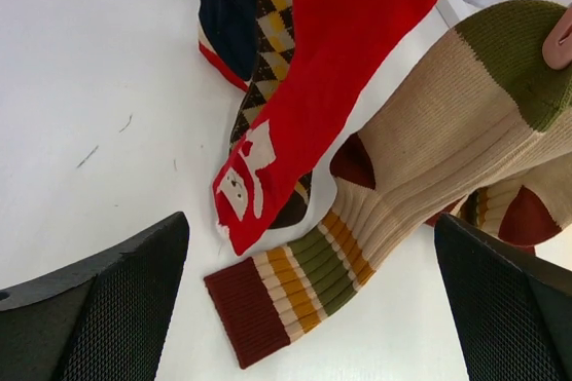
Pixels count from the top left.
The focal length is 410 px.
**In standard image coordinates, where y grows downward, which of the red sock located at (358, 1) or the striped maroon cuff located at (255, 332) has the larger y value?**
The striped maroon cuff.

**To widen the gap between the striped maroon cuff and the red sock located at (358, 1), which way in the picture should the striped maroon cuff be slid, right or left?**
Left.

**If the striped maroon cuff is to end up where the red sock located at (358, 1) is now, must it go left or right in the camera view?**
Right.

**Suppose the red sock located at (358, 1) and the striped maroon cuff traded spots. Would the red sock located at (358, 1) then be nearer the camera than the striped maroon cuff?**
No.

